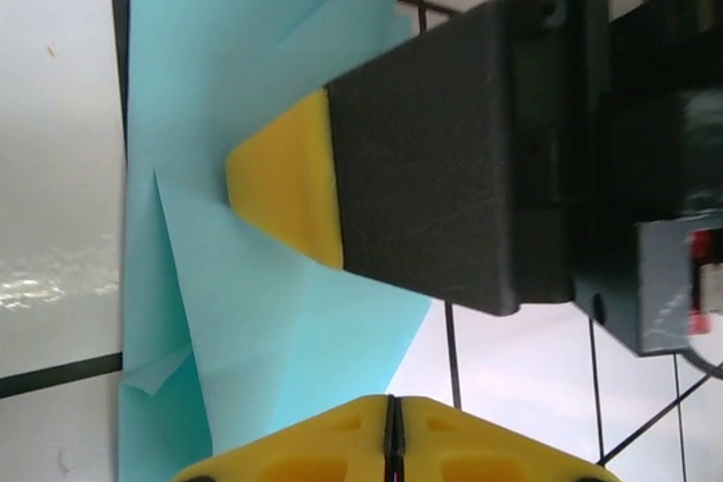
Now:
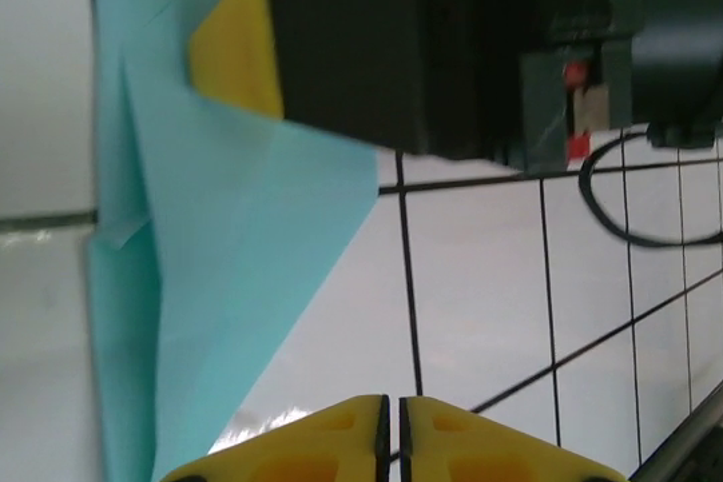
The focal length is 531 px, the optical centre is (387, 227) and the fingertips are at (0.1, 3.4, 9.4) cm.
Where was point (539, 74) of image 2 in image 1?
[660, 244]
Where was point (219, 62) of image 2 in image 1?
[260, 187]
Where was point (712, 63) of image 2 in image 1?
out of view
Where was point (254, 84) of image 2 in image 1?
[310, 227]
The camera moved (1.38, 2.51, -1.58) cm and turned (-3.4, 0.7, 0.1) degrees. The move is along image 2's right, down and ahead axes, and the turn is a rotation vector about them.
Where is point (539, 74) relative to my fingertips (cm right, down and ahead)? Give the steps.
In image 1: (660, 244)
Lens distortion: small
With the camera's turn undone = (660, 244) rotated by (3.4, -0.7, -0.1) degrees = (652, 212)
Disparity in y = 212 − 74 = 138 px
Pixels from centre = 212 − 227 = -15 px
Depth = (focal length × move down − pixels from centre × move ahead) / disparity = (531 × 2.51 − (-15) × (-1.58)) / 138 = (1332.81 − 23.7) / 138 = 1309.11 / 138 = 9.5 cm
Right of the camera = (x − centre x) × depth / focal length = (539 − 387) × 9.5 / 531 = 2.7 cm
Down from the camera = (y − centre y) × depth / focal length = (74 − 227) × 9.5 / 531 = -2.7 cm
Offset = (right, down, depth) − fingertips = (2.7, -2.7, 9.5) − (0.1, 3.4, 9.4) = (2.6, -6.1, 0.1) cm
If I closed now, would that point be between the fingertips? no
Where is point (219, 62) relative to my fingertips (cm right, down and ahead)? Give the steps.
In image 1: (260, 187)
Lens distortion: small
With the camera's turn undone = (260, 187) rotated by (3.4, -0.7, -0.1) degrees = (252, 155)
Disparity in y = 155 − 62 = 93 px
Pixels from centre = 155 − 227 = -72 px
Depth = (focal length × move down − pixels from centre × move ahead) / disparity = (531 × 2.51 − (-72) × (-1.58)) / 93 = (1332.81 − 113.76) / 93 = 1219.05 / 93 = 13.1 cm
Right of the camera = (x − centre x) × depth / focal length = (219 − 387) × 13.1 / 531 = -4.1 cm
Down from the camera = (y − centre y) × depth / focal length = (62 − 227) × 13.1 / 531 = -4.1 cm
Offset = (right, down, depth) − fingertips = (-4.1, -4.1, 13.1) − (0.1, 3.4, 9.4) = (-4.2, -7.5, 3.7) cm
If I closed now, would that point be between the fingertips? no
